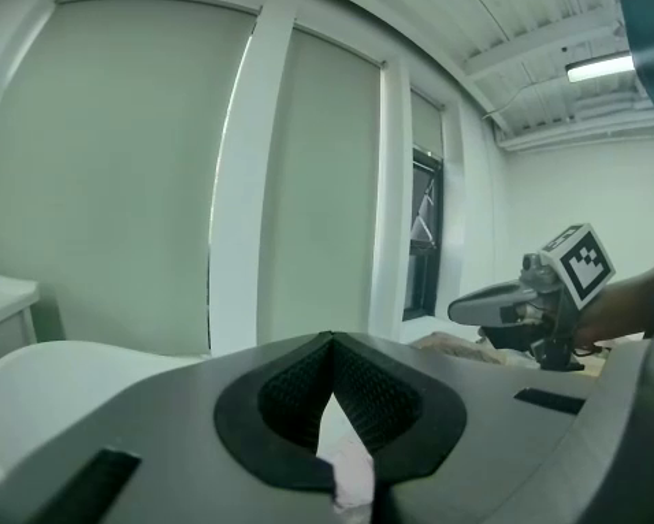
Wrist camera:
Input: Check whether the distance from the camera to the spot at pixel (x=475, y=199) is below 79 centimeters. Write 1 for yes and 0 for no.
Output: 0
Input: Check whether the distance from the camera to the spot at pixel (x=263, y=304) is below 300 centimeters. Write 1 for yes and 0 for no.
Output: 1
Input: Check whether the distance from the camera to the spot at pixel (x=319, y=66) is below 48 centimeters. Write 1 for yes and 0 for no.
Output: 0
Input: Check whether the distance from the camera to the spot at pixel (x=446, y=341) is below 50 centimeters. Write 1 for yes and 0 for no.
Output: 0
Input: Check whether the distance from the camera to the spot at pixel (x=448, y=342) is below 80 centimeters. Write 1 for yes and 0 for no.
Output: 0
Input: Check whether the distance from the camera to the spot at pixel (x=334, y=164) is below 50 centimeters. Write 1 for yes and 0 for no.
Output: 0
